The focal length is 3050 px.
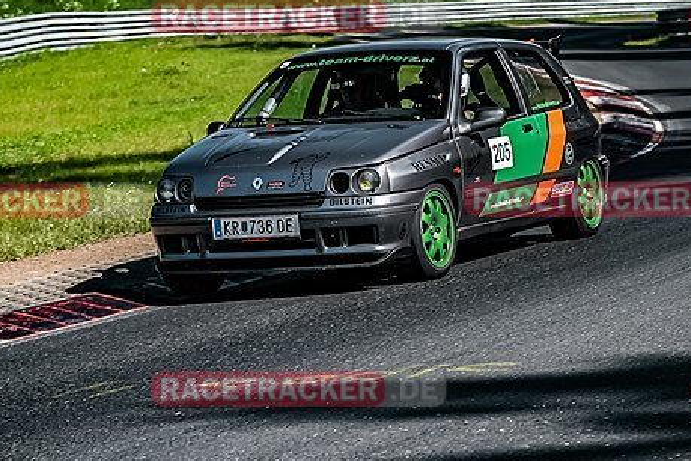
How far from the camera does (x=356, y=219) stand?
1808 cm

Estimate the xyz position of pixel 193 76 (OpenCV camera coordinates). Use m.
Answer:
(-2.86, -2.90, 57.35)

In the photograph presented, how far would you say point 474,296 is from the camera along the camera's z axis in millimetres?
17981

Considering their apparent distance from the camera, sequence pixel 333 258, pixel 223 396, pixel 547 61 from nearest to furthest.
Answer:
pixel 223 396, pixel 333 258, pixel 547 61

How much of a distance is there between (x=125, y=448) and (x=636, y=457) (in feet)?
7.43

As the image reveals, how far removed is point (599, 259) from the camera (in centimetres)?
2010

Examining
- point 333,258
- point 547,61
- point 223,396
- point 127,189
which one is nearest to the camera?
point 223,396

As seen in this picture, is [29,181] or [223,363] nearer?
[223,363]

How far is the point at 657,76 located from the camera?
50022mm

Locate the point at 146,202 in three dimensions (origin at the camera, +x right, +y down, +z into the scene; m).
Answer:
(-1.90, -0.27, 29.12)

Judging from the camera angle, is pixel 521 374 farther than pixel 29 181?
No

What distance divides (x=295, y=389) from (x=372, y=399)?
70 cm

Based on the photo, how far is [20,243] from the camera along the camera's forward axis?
2548 cm

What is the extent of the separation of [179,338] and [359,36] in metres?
58.7

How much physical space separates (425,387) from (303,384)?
72 cm

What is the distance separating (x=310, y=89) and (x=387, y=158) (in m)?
2.63

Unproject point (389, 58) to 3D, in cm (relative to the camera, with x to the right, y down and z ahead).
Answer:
(30, -117, 2073)

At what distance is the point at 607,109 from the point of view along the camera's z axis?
1588 inches

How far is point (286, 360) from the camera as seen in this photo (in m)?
15.2

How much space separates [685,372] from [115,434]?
263 centimetres

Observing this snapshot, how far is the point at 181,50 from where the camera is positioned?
224 ft

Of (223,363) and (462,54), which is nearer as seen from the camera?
(223,363)

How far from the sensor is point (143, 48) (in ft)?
227
